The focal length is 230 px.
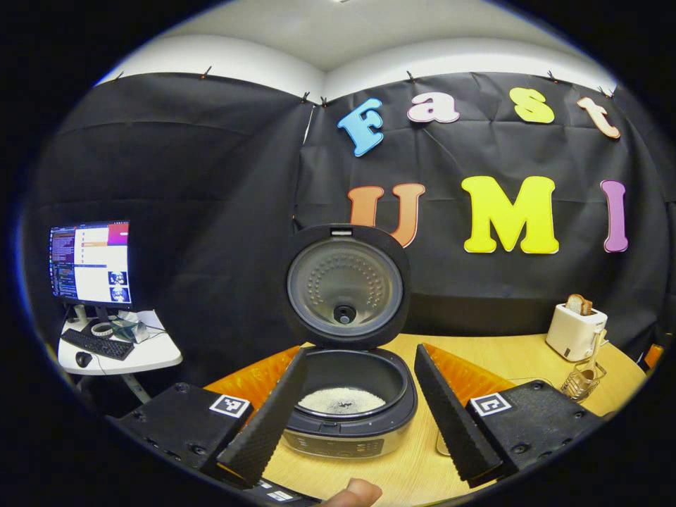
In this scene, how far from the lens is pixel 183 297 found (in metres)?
0.72

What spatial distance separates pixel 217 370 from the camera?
75.0cm

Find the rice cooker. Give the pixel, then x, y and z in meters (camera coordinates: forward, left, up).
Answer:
(347,401), at (0.291, -0.007, -0.275)

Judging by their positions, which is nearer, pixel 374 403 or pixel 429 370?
pixel 429 370

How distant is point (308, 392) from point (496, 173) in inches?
33.63

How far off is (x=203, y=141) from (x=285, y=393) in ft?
3.43

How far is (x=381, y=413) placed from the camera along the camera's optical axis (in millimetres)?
187

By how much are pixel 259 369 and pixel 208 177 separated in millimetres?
927

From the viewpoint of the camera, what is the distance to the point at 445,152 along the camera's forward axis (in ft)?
2.22

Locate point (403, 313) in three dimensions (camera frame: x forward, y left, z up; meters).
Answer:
(0.335, -0.103, -0.109)

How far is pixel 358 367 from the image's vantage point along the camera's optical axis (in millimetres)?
325

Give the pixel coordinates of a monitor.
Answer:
(90,262)

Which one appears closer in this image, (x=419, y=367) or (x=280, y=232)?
(x=419, y=367)

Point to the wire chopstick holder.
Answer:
(582, 380)

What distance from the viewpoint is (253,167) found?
2.912 feet

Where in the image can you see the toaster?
(575, 331)

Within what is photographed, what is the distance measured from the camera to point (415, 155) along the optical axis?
2.478 ft

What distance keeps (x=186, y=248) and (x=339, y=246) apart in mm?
732

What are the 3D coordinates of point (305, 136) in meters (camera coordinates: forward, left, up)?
(1.047, 0.192, 0.714)

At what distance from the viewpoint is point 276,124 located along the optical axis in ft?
3.06

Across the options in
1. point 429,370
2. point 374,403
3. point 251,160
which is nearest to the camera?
point 429,370
